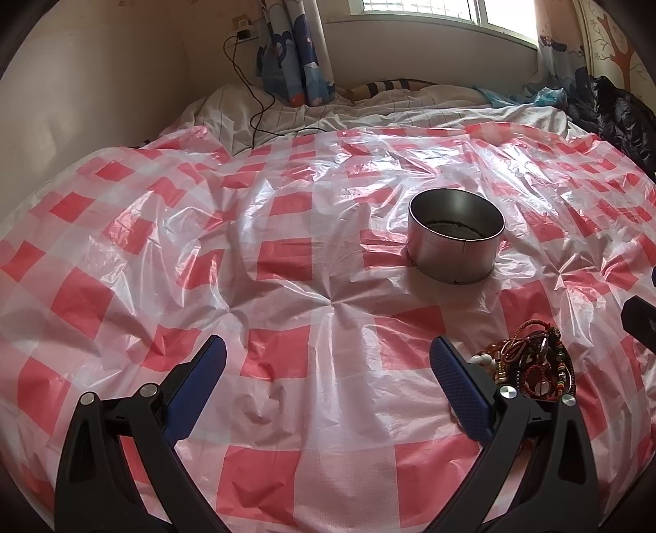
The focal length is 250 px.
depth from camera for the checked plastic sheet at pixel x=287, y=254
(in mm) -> That's 263 millimetres.
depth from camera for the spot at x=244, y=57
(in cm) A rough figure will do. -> About 74 centimetres.
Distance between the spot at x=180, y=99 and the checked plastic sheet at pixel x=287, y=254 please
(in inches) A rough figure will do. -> Approximately 39 inches.
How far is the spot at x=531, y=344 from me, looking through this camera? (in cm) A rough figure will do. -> Looks like 12 centimetres.
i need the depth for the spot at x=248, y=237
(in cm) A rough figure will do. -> Estimated at 29 centimetres.
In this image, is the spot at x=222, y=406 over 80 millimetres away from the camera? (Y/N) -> Y
